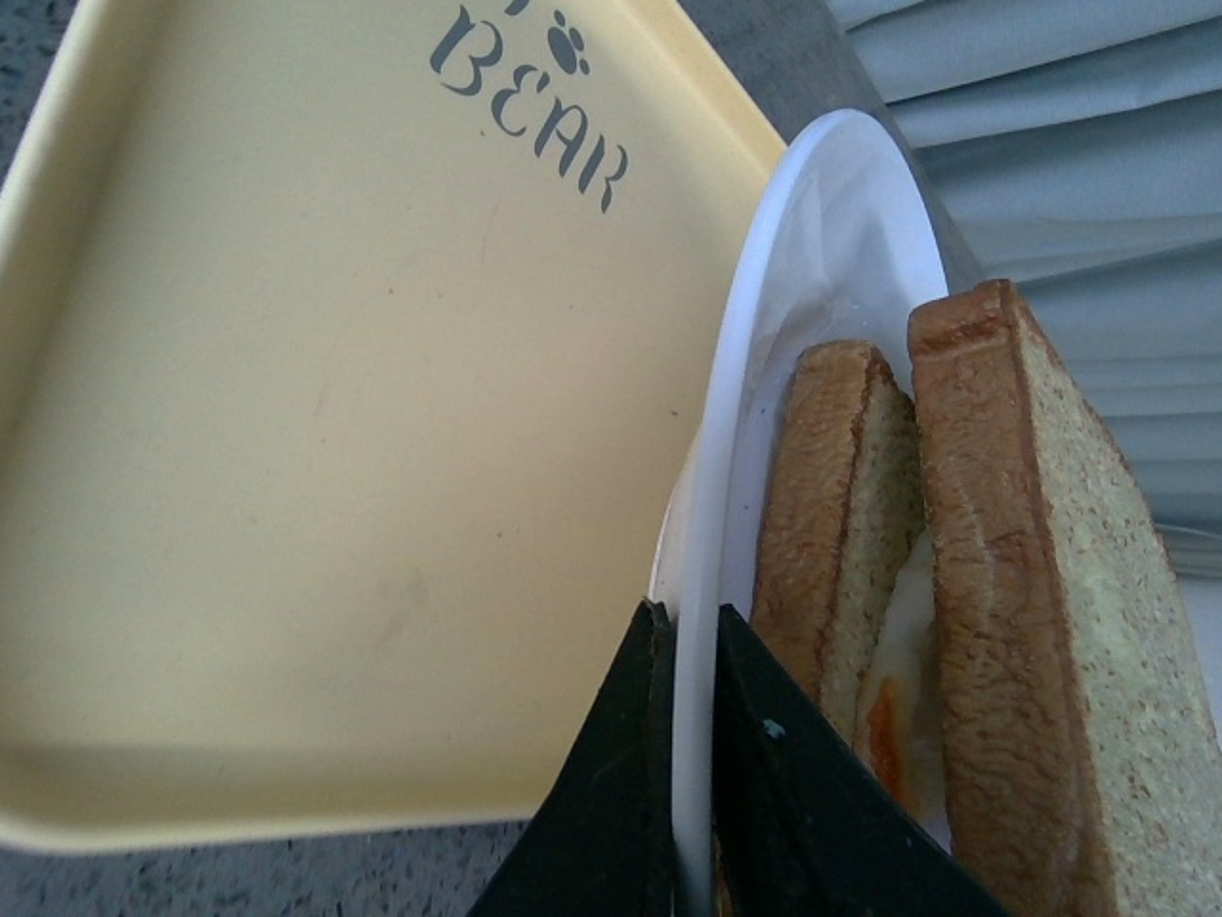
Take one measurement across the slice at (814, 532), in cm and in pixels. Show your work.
True size ≈ 2.7 cm
Edges: (762, 523), (910, 551)
Apparent size = √((910 - 762)² + (551 - 523)²) = 151 px
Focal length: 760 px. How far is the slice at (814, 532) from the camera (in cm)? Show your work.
Distance from the camera = focal length × true size / apparent size = 760 × 2.7 / 151 = 13.6 cm
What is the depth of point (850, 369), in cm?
14.1
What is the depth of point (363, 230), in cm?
14.7
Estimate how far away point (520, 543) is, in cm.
17.2
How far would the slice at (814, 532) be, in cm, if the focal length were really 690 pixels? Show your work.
Distance from the camera = focal length × true size / apparent size = 690 × 2.7 / 151 = 12.3 cm
